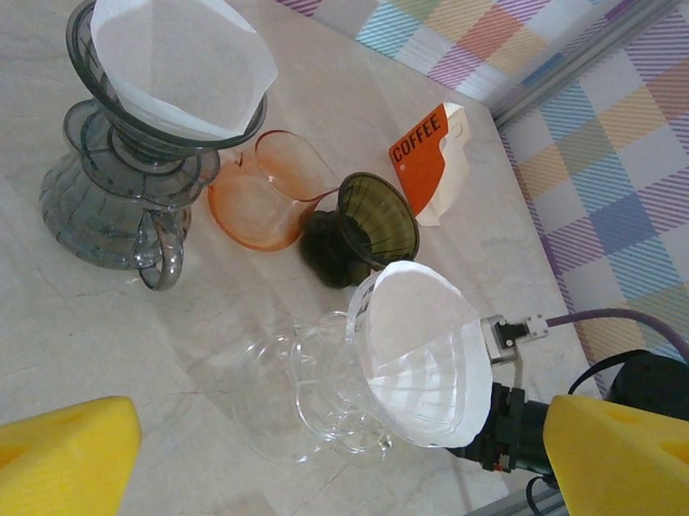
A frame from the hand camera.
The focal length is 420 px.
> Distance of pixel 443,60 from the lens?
31.2 inches
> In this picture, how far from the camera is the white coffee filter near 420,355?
10.3 inches
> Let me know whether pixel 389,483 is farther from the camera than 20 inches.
no
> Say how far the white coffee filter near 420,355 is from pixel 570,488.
6.9 inches
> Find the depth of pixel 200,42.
9.9 inches
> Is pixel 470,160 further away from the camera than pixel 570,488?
yes
